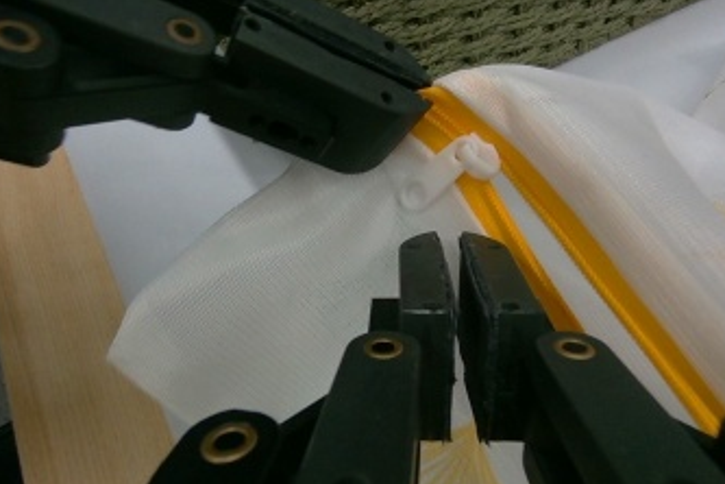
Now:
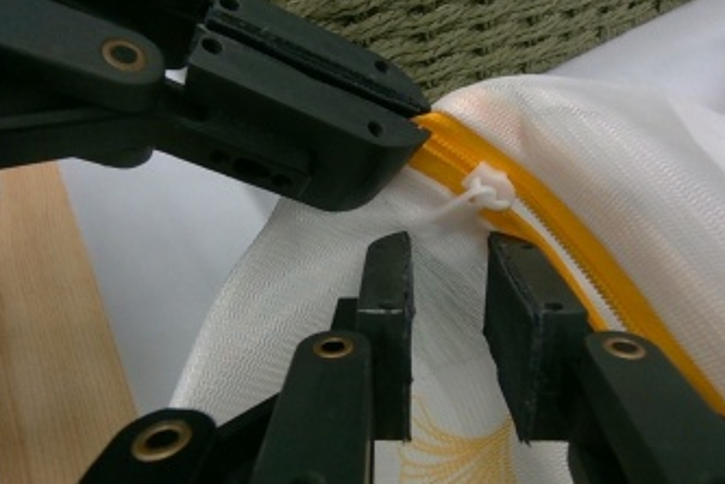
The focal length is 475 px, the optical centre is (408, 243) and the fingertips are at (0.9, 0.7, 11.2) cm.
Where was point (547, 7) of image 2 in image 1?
[530, 21]
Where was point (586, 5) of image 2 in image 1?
[566, 20]
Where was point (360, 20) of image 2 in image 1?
[359, 4]
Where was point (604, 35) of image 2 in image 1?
[581, 48]
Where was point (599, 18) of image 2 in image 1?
[577, 32]
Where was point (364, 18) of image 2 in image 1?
[363, 2]
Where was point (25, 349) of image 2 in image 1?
[38, 330]
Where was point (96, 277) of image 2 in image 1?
[108, 261]
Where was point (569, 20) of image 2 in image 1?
[550, 33]
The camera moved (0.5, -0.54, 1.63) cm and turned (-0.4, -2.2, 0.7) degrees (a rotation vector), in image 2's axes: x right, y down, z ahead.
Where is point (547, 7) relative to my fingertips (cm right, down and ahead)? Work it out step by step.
In image 1: (530, 21)
Lens distortion: small
With the camera's turn undone = (530, 21) rotated by (0.4, 2.2, -0.7) degrees = (547, 13)
Shift in y = 13 - 7 = 6 px, too small to triangulate
Depth by eye ≈ 20.2 cm
Right of the camera = (x - centre x) × depth / focal length = (547 - 408) × 20.2 / 475 = 5.9 cm
Down from the camera = (y - centre y) × depth / focal length = (7 - 243) × 20.2 / 475 = -10.0 cm
Offset = (right, down, depth) - fingertips = (5.9, -10.0, 20.2) - (0.9, 0.7, 11.2) = (5.0, -10.7, 9.0) cm
Would closing now pinch that exact spot? no
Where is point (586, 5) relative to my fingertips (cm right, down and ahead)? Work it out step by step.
In image 1: (566, 20)
Lens distortion: small
With the camera's turn undone = (566, 20) rotated by (0.4, 2.2, -0.7) degrees = (584, 11)
Shift in y = 11 - 5 = 6 px, too small to triangulate
Depth by eye ≈ 21.5 cm
Right of the camera = (x - centre x) × depth / focal length = (586 - 408) × 21.5 / 475 = 8.1 cm
Down from the camera = (y - centre y) × depth / focal length = (5 - 243) × 21.5 / 475 = -10.8 cm
Offset = (right, down, depth) - fingertips = (8.1, -10.8, 21.5) - (0.9, 0.7, 11.2) = (7.2, -11.5, 10.3) cm
Would closing now pinch that exact spot? no
